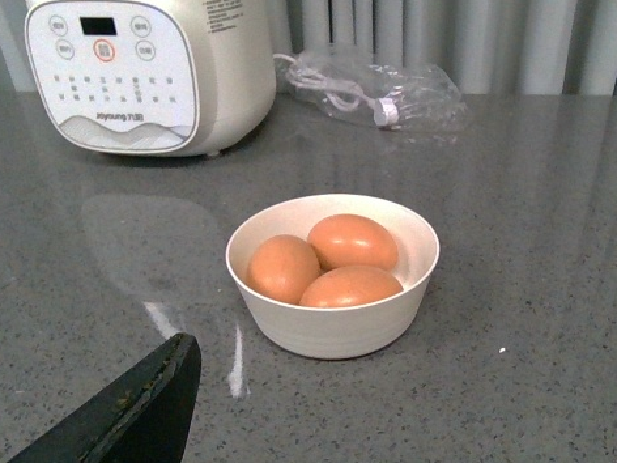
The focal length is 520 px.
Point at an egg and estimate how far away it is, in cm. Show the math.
Location: (345, 287)
Edges: (304, 292), (396, 279)
Size in pixels = sqrt((396 - 304)^2 + (292 - 279)^2) = 93 px
Actual size ≈ 4.9 cm
Distance from the camera = focal length * actual size / size in pixels = 520 * 4.9 / 93 = 27.4 cm
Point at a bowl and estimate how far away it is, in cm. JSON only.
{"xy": [315, 332], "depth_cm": 25.8}
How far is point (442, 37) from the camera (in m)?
0.72
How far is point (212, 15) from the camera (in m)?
0.44
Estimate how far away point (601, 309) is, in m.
0.32
